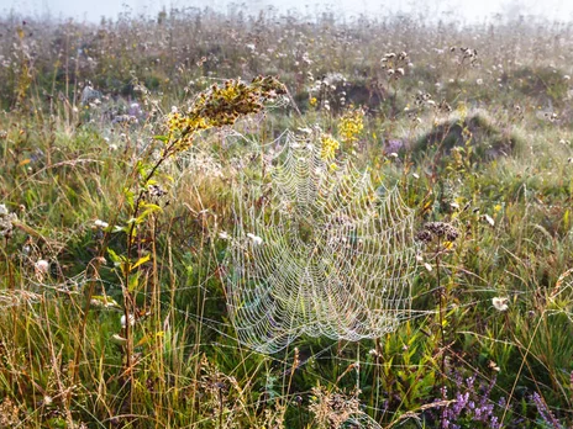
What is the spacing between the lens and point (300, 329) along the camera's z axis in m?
2.86

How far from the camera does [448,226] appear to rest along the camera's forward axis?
2331 millimetres

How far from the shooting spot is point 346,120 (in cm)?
407

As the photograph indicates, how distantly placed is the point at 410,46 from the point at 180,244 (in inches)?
384

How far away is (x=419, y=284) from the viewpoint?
10.4 feet

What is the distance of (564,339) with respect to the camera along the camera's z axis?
275 cm

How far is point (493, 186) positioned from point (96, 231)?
2884 mm

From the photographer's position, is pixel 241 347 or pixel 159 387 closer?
pixel 159 387

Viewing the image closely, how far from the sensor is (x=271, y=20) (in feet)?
45.8

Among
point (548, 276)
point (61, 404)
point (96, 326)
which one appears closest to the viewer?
point (61, 404)

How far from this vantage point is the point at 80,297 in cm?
297

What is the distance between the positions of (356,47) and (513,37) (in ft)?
13.5

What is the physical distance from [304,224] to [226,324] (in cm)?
120

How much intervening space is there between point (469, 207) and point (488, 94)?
573 centimetres

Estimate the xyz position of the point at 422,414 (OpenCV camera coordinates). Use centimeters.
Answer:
(53, 79, 239)

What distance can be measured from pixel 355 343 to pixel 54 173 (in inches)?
113

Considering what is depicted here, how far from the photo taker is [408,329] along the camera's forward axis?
257 centimetres

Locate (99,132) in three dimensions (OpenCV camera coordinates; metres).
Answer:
(-1.63, -0.72, 5.43)

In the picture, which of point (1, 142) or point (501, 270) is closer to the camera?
point (501, 270)

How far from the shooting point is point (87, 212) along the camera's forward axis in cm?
381

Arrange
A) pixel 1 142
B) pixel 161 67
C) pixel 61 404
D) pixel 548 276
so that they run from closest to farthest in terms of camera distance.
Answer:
pixel 61 404 < pixel 548 276 < pixel 1 142 < pixel 161 67

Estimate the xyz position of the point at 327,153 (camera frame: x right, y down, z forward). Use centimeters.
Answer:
(23, -34, 346)

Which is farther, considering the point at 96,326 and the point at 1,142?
the point at 1,142
